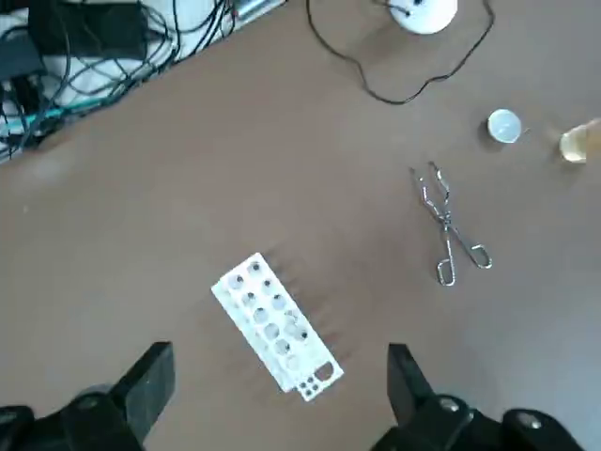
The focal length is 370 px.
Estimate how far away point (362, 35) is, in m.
0.70
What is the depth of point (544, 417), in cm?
8.9
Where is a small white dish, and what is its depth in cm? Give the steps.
Location: (503, 122)
Edges: (504, 109), (504, 143)
Apparent size = 143 − 109 = 34 px
Actual size ≈ 6.8 cm
Distance = focal length × actual size / apparent size = 370 × 6.8 / 34 = 74.0 cm
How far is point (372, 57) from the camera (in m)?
0.70
